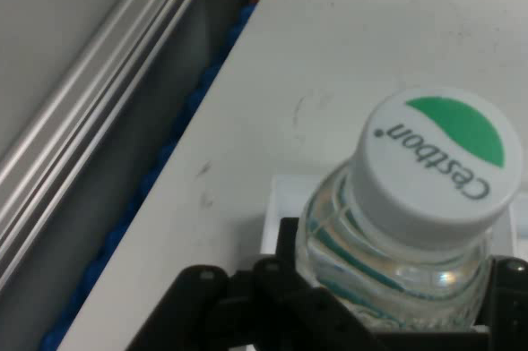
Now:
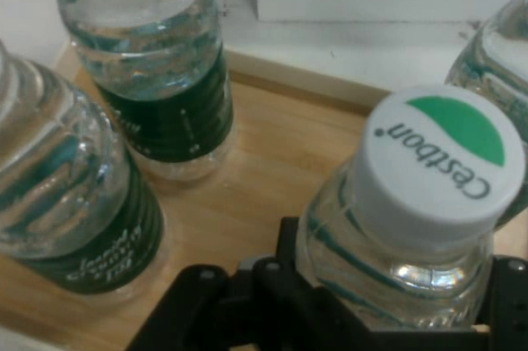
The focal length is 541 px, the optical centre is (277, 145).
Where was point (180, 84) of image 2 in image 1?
out of view
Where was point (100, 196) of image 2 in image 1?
out of view
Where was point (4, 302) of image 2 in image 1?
out of view
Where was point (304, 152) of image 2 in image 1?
out of view
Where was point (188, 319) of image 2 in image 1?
on the gripper
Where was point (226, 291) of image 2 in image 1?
on the gripper
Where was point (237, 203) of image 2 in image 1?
out of view
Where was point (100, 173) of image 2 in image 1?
out of view
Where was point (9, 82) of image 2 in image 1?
out of view
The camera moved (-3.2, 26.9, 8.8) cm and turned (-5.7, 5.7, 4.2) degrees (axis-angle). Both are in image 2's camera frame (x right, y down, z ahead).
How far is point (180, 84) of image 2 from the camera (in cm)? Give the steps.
Same point in image 1: out of view, so can't triangulate
Depth by eye ≈ 21.4 cm
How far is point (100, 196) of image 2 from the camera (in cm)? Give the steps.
Same point in image 1: out of view, so can't triangulate
Depth by eye ≈ 18.8 cm
